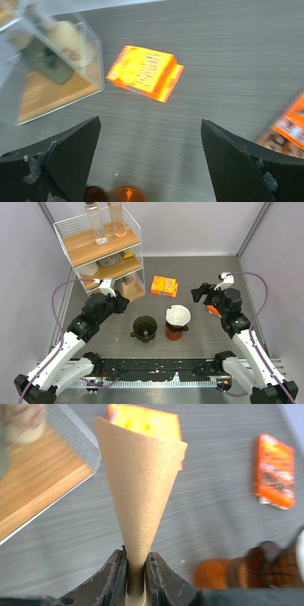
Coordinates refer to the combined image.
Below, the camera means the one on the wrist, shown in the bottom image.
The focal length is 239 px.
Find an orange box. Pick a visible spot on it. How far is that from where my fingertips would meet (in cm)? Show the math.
Where the fingertips would meet: at (136, 555), depth ≈ 14.9 cm
Orange box: at (151, 420), depth ≈ 45.0 cm
Forward = object depth − fingertip depth = 45.0 − 14.9 = 30.1 cm
Right of the fingertips ≈ 2.2 cm
Down from the fingertips ≈ -21.9 cm
Total distance = √(forward² + right² + down²) = √(30.1² + 2.2² + (-21.9)²) = 37.3 cm
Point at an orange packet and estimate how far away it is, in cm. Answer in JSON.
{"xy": [273, 470], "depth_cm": 57.2}
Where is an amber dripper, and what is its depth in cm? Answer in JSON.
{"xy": [266, 563], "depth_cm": 30.8}
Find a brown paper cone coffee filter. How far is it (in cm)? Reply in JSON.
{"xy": [141, 486], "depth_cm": 9.8}
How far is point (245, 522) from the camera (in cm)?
52.1
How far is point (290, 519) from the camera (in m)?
0.579
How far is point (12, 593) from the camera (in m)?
0.321
